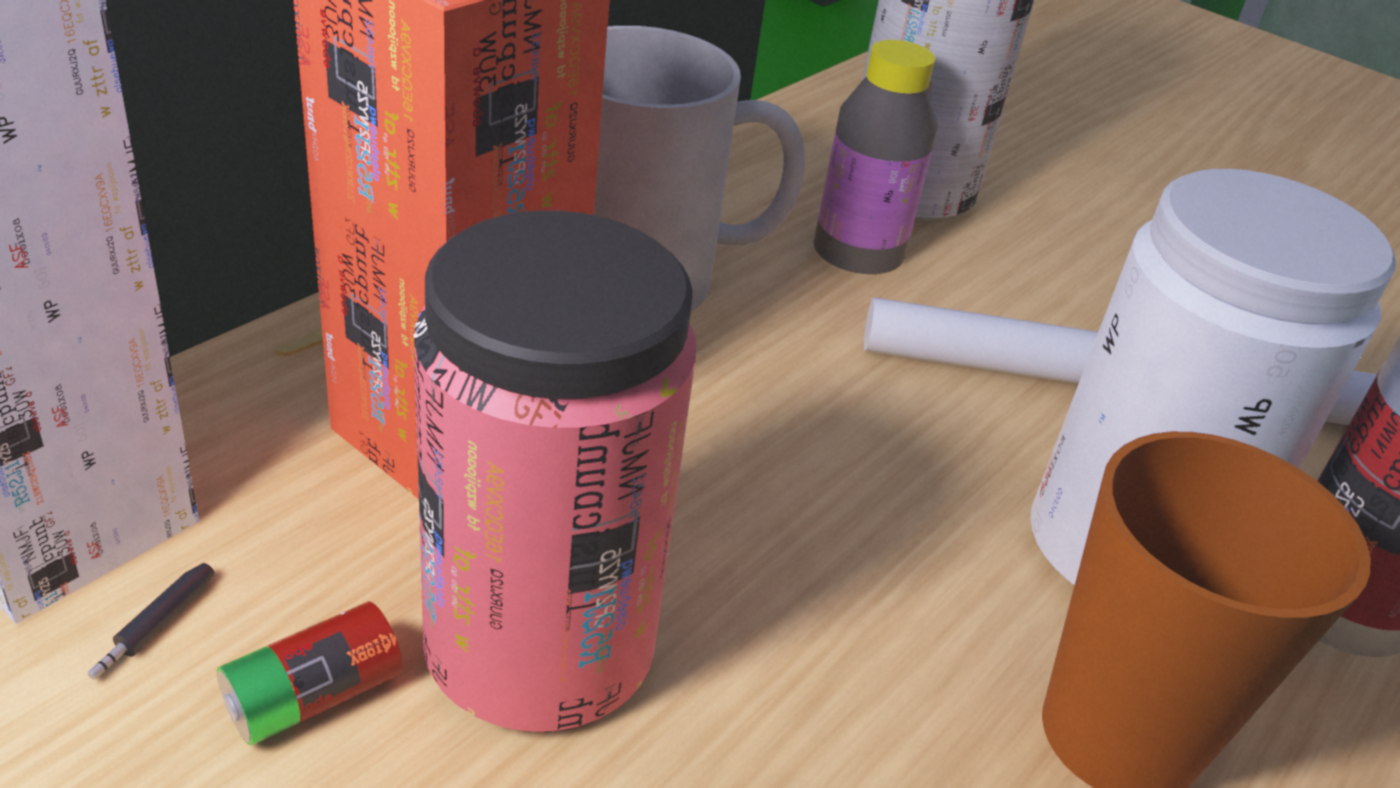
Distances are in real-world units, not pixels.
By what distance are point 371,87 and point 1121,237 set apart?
457 mm

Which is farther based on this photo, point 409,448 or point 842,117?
point 842,117

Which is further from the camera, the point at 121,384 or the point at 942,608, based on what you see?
the point at 942,608

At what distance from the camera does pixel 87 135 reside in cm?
35.4

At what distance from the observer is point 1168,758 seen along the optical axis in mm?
394

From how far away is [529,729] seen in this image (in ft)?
1.31

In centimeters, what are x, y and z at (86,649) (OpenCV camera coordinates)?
(-19.8, 8.3, 41.3)

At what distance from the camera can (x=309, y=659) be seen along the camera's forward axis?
1.277 ft

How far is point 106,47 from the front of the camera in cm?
34.6

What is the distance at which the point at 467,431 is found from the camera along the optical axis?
1.086 feet

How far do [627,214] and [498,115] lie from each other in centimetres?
16.6

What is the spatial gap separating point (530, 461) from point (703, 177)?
253 millimetres

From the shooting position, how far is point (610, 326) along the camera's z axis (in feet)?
1.07

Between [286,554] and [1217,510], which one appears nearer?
[1217,510]

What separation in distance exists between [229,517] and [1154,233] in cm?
33.8

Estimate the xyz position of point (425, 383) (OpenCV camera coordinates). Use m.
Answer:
(-0.072, -0.003, 0.337)

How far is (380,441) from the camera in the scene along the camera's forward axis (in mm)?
483
